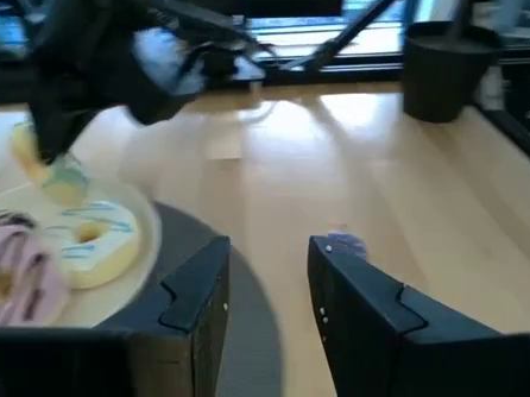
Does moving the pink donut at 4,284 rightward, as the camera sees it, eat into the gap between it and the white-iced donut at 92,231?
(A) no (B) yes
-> B
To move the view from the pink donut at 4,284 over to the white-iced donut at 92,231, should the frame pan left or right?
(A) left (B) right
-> B
